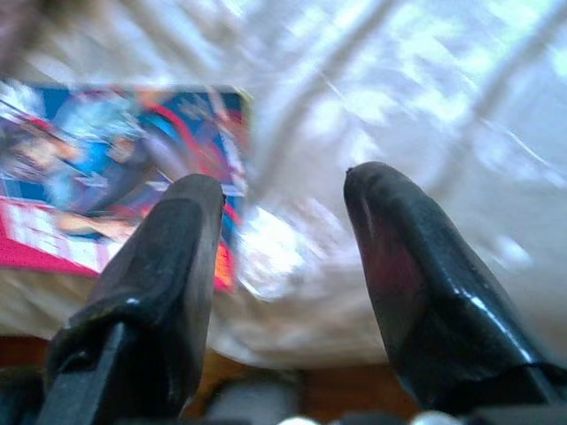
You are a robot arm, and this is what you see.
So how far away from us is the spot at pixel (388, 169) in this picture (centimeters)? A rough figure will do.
9cm
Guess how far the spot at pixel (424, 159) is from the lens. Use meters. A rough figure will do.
0.28m
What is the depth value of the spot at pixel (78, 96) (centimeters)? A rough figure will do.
29cm
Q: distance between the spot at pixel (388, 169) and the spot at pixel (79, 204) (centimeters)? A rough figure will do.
27cm
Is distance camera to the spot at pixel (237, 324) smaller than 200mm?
nope
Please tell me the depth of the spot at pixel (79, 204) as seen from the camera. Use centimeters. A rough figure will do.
28cm
